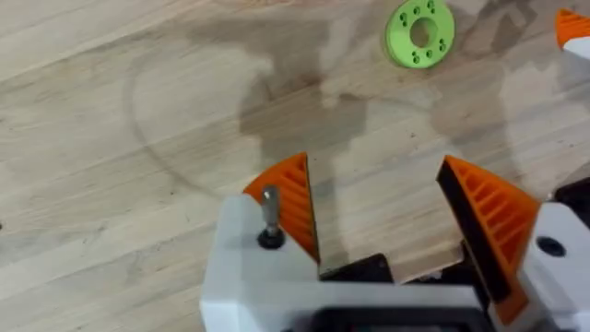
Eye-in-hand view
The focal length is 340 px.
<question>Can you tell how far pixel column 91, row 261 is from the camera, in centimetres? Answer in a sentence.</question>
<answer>Pixel column 91, row 261 lies at roughly 47.3 cm from the camera.</answer>
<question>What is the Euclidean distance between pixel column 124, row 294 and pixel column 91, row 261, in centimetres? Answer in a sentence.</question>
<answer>The real-world distance between pixel column 124, row 294 and pixel column 91, row 261 is approximately 6.7 cm.</answer>
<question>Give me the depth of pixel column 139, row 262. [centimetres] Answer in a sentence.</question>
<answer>In this image, the depth of pixel column 139, row 262 is roughly 48.1 cm.</answer>
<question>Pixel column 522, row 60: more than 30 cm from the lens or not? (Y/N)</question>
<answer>Y</answer>
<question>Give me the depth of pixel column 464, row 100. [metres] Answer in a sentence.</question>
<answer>The z-distance from the camera to pixel column 464, row 100 is 0.473 m.</answer>
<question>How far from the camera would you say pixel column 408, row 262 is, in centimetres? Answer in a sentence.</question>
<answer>The depth of pixel column 408, row 262 is 51.4 cm.</answer>
